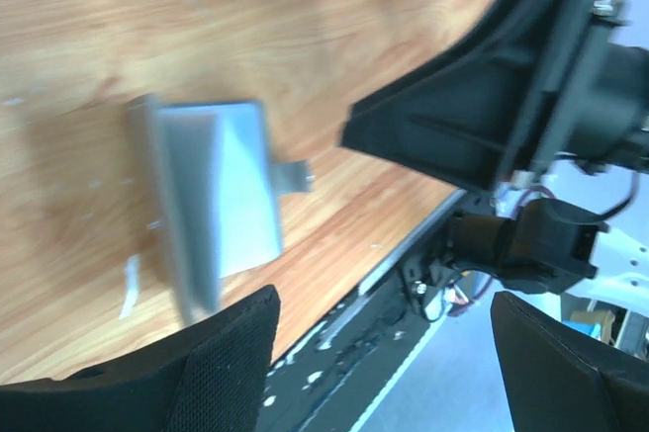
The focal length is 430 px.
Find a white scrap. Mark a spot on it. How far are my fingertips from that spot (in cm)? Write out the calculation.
Where the fingertips would meet: pixel (385, 295), depth ≈ 14.9 cm
White scrap: pixel (131, 269), depth ≈ 23.0 cm
Ahead = object depth - fingertip depth = 23.0 - 14.9 = 8.1 cm
Right of the fingertips ≈ -13.8 cm
Down from the fingertips ≈ -0.4 cm
Straight-line distance = sqrt(ahead^2 + right^2 + down^2) = sqrt(8.1^2 + (-13.8)^2 + (-0.4)^2) = 16.0 cm
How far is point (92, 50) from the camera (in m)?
0.20
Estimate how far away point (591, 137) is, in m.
0.21
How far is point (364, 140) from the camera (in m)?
0.21
